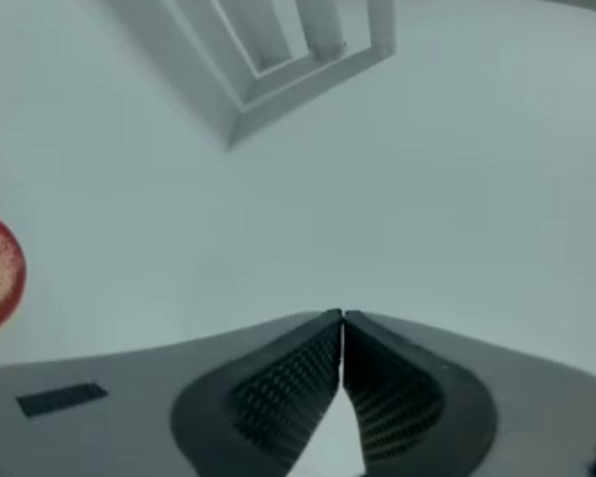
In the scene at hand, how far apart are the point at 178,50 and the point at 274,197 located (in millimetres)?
471

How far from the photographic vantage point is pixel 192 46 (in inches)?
23.86

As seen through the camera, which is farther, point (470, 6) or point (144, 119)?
point (470, 6)

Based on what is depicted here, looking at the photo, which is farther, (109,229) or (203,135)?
(203,135)

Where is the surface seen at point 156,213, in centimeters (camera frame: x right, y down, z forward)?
(-34.8, -5.0, 64.1)

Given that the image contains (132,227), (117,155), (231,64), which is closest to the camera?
(117,155)

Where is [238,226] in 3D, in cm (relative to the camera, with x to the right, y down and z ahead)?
(-16.3, -3.1, 74.1)

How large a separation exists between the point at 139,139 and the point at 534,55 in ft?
4.09

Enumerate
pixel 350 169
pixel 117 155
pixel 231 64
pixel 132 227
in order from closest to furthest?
pixel 117 155 < pixel 132 227 < pixel 350 169 < pixel 231 64

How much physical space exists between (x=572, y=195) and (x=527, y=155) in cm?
15.9

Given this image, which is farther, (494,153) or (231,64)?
(231,64)

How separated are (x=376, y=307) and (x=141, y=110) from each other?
681 mm

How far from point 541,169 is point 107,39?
3.451 feet

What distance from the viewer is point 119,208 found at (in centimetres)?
53.8

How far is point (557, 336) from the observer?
41.3 centimetres

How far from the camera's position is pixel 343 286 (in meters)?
0.61

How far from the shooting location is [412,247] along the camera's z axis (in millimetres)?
576

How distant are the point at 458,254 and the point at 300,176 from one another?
1.475ft

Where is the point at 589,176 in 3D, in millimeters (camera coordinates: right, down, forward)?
(757, -118, 443)

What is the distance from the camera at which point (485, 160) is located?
0.56m

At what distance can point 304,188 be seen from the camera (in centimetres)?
70.8

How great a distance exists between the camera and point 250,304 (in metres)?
0.67

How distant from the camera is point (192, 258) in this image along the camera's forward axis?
2.487 feet
